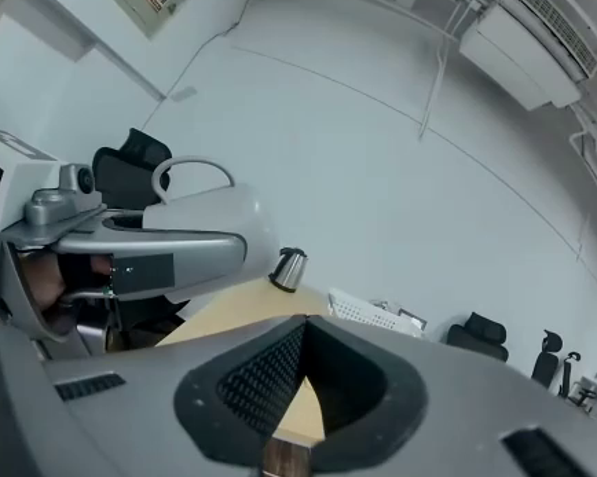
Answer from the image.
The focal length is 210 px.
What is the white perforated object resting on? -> The light wooden table
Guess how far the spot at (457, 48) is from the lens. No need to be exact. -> 1.1 m
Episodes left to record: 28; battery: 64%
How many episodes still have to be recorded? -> There are 28 episodes left to record.
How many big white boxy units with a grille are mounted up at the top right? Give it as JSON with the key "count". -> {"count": 1}
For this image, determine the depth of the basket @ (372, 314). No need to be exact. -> 0.7 m
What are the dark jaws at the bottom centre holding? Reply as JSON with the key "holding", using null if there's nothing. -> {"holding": null}
